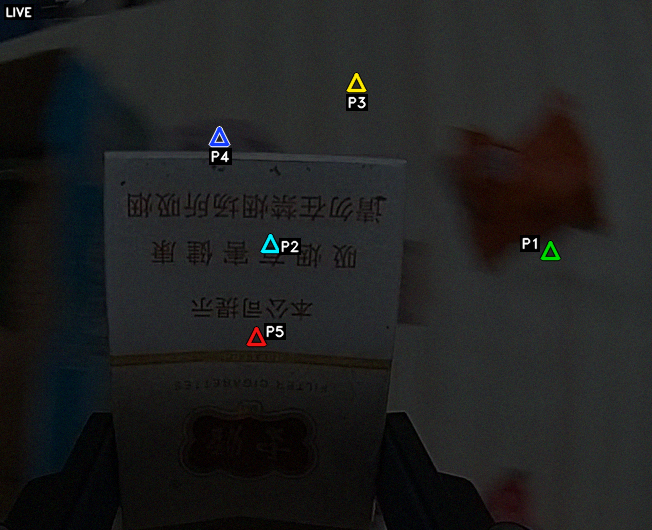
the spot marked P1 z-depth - 27.5 cm
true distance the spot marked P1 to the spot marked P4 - 18.6 cm
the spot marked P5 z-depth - 9.8 cm
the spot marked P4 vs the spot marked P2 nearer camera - The spot marked P2
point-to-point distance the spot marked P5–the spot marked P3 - 23.9 cm
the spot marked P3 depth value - 30.6 cm
